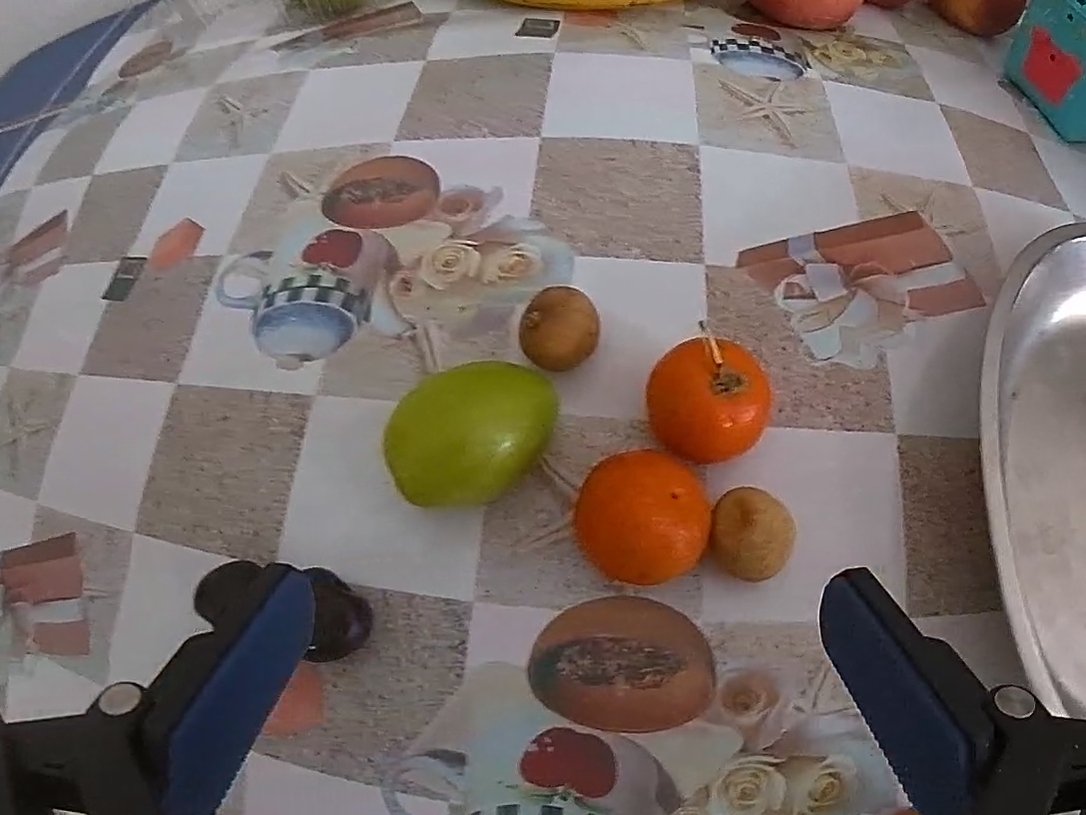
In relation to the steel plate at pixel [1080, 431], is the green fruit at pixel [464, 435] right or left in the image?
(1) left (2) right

1

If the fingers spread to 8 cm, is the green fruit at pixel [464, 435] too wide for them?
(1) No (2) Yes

1

